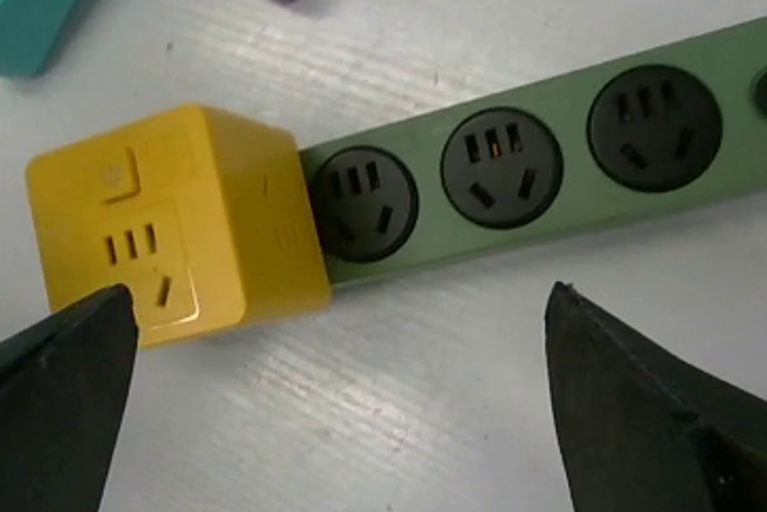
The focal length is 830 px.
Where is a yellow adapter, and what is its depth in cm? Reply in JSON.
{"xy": [182, 206], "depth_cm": 21.1}
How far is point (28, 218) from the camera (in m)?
0.337
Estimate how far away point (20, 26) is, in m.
0.315
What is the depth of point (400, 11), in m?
0.292
